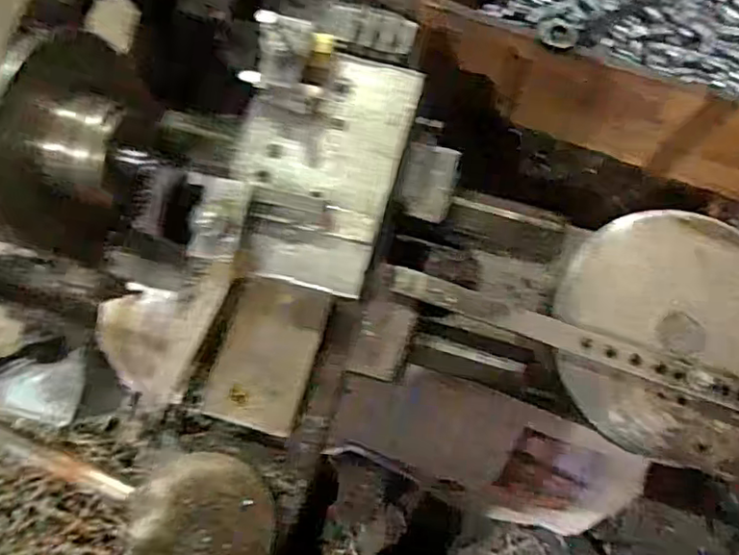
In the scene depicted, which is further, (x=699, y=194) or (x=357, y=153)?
(x=699, y=194)

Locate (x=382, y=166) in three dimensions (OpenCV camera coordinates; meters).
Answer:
(0.011, -0.081, 0.435)

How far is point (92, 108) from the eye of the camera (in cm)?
40.6

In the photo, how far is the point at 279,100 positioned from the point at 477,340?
0.24m

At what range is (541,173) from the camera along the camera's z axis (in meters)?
0.63

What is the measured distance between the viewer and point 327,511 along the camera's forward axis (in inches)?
27.06

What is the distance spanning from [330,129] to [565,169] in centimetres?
29.7

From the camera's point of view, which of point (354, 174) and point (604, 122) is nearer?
point (354, 174)

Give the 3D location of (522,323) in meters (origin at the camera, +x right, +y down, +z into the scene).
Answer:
(0.122, 0.035, 0.467)

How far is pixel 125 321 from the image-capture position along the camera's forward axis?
0.64 meters

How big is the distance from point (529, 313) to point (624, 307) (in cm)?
7.4

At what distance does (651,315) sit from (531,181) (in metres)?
0.23

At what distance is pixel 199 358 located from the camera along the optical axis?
1.510ft

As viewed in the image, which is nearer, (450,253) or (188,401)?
(188,401)

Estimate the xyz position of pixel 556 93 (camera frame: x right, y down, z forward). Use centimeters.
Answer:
(17.9, -17.6, 55.2)

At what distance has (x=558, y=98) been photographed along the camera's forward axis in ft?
1.83

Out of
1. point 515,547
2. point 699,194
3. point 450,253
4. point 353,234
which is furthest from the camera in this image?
point 515,547

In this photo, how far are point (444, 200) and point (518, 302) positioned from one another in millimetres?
103

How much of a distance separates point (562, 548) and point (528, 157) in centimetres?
89.8

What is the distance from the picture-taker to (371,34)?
0.47m

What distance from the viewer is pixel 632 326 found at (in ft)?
1.50

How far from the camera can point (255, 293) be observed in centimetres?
45.7

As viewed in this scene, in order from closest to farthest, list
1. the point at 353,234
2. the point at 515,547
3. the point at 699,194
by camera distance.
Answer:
1. the point at 353,234
2. the point at 699,194
3. the point at 515,547
